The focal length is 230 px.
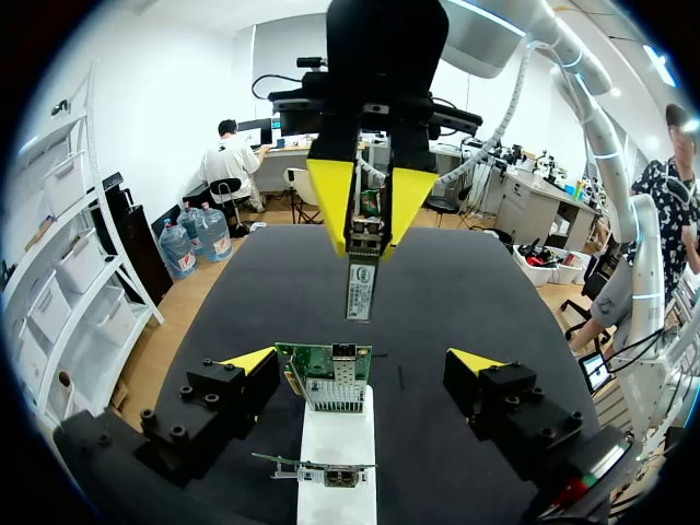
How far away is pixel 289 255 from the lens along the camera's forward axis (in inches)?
18.86

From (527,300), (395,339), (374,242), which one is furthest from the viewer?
(527,300)

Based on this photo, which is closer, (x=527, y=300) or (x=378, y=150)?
(x=527, y=300)

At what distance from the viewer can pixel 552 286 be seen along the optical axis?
153.9cm

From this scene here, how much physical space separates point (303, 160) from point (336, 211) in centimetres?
272.0

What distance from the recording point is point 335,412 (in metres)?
0.206

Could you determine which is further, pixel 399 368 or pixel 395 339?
pixel 395 339

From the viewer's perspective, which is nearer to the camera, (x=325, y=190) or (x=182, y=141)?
(x=325, y=190)

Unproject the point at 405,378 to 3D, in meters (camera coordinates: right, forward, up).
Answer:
(0.058, 0.271, -0.145)

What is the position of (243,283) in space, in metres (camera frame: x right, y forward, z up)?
(-0.226, 0.402, -0.032)

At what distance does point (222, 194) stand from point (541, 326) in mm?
2258

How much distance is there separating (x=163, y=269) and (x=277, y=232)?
4.993 ft

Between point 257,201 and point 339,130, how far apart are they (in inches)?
94.65

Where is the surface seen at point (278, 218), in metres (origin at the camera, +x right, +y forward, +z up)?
(-0.877, 2.311, 0.526)

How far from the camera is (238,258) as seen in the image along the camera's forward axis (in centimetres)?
46.4

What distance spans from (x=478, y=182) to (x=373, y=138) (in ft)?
4.132

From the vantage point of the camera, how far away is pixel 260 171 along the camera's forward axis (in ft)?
8.283

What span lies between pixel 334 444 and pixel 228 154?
212.5 centimetres

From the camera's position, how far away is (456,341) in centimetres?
31.5

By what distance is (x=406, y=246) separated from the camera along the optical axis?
1.697 ft

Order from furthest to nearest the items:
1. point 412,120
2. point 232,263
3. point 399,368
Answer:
point 232,263
point 399,368
point 412,120

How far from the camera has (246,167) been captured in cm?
176.3

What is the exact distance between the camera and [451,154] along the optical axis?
2.072 metres
